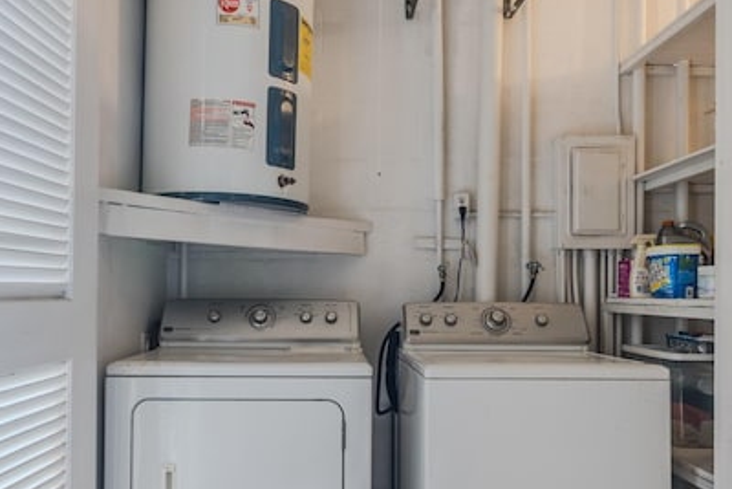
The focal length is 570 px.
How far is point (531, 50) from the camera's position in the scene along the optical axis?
2.48m

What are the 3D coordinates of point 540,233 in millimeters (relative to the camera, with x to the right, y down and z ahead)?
(714, -37, 2418)

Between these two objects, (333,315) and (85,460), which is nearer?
(85,460)

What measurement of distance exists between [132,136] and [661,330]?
211 centimetres

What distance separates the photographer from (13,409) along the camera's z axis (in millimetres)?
996

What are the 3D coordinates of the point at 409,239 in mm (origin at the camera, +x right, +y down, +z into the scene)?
(172, -16, 2376)

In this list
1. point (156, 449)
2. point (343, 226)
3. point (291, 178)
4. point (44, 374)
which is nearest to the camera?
point (44, 374)

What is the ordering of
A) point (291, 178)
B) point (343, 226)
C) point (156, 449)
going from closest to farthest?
point (156, 449), point (291, 178), point (343, 226)

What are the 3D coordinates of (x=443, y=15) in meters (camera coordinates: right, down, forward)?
(0.31, -0.93, 2.47)

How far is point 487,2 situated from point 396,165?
73cm

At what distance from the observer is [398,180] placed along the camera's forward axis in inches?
94.5

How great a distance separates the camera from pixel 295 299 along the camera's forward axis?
2.18 metres

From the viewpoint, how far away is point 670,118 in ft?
7.93

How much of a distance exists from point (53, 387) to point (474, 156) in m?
1.81

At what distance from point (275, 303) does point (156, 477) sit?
0.76 metres

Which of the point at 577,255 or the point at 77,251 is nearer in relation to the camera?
the point at 77,251

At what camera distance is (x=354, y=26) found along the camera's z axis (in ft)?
8.01

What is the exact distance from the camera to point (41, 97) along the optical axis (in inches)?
44.9

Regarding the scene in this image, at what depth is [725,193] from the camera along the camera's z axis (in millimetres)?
1389

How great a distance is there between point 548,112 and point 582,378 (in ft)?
4.26

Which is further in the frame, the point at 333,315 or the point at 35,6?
the point at 333,315

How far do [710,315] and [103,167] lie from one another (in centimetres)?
175

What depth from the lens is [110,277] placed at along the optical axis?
65.8 inches
